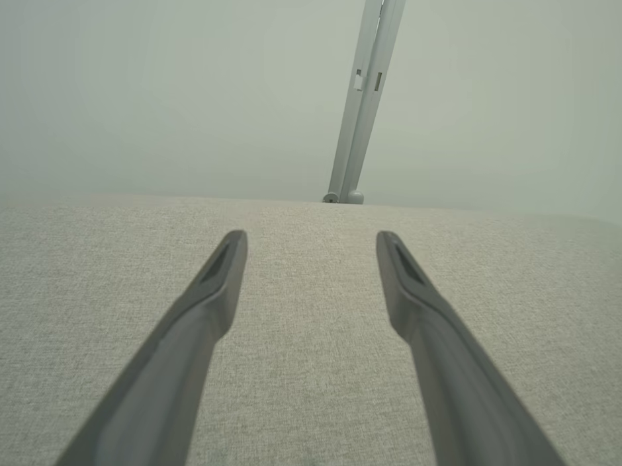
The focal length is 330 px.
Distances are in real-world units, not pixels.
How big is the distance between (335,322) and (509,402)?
0.176 metres

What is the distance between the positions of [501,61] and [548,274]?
423mm

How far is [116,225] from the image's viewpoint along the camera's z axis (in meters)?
0.289

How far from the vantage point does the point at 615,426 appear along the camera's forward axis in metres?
0.203

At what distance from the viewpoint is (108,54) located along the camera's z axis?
443 mm

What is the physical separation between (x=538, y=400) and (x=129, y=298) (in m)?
0.281

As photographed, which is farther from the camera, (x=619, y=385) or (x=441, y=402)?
(x=619, y=385)

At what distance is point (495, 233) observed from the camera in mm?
395

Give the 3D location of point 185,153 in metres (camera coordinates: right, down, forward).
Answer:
(-0.222, -0.142, 0.562)

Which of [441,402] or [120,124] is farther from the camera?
[120,124]

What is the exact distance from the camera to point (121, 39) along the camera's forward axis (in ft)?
1.440

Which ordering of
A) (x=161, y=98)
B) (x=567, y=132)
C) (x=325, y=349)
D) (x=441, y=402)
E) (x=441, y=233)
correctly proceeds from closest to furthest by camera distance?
(x=441, y=402)
(x=325, y=349)
(x=441, y=233)
(x=161, y=98)
(x=567, y=132)

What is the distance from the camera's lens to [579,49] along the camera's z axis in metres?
0.567

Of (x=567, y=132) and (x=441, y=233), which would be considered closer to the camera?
(x=441, y=233)

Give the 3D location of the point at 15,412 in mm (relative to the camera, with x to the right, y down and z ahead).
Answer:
(-148, 90, 152)

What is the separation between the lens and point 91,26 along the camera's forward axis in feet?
1.373

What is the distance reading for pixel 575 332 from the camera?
26.8cm

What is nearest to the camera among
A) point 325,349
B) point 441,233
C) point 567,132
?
point 325,349

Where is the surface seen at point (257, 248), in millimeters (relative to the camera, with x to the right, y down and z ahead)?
(-48, 14, 290)

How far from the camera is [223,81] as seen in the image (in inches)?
19.97

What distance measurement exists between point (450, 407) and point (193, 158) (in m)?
0.585

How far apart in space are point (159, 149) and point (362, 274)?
444 millimetres

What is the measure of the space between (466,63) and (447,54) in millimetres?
41
